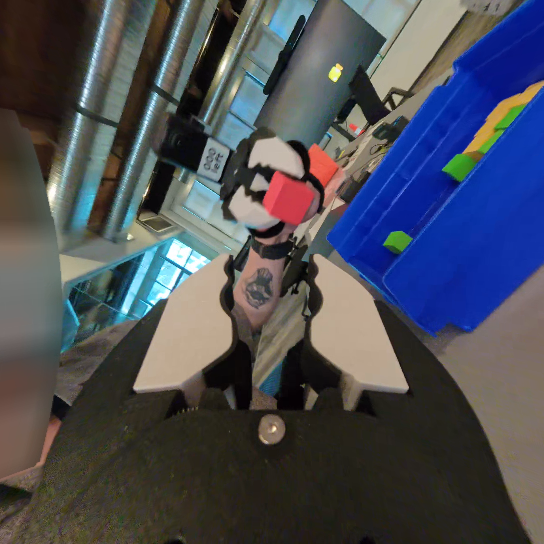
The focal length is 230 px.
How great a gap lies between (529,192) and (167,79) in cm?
357.9

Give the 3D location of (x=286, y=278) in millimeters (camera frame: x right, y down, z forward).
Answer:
(142, 58, 2174)

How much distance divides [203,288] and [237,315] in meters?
0.379

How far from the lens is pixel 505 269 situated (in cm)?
17.4

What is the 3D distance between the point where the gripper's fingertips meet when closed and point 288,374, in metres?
0.213

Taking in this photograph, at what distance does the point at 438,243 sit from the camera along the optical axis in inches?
6.35

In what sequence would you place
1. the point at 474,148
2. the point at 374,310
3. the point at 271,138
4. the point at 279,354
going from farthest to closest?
the point at 279,354
the point at 474,148
the point at 271,138
the point at 374,310

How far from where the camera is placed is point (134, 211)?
11.734ft

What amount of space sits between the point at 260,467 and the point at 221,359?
3.0 centimetres

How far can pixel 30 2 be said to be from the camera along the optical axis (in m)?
1.809

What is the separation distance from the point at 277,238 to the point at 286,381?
0.201 m

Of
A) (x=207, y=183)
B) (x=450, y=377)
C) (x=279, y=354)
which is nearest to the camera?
(x=450, y=377)

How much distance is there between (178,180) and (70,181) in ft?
8.922

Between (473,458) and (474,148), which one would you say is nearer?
(473,458)

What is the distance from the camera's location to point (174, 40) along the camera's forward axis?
2474mm

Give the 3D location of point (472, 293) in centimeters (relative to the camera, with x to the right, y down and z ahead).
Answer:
(15.7, 1.7, 17.9)

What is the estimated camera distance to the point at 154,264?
15.792ft

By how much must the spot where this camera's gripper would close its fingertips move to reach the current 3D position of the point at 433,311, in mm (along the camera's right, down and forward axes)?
(129, 40, 38)

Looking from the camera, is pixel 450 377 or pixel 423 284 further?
pixel 423 284

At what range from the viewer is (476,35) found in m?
2.785

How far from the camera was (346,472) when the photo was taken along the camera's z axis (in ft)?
0.144

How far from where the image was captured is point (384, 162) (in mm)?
333

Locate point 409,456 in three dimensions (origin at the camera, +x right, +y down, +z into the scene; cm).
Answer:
(2.8, 3.7, 4.6)

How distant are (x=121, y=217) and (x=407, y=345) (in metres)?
4.119

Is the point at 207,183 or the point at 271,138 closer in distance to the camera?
the point at 271,138

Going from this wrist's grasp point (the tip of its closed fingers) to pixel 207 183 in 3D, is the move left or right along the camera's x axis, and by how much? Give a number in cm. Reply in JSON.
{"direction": "left", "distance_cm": 139.8}

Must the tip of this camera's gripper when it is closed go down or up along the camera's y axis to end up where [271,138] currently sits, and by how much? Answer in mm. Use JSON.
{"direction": "up", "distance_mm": 106}
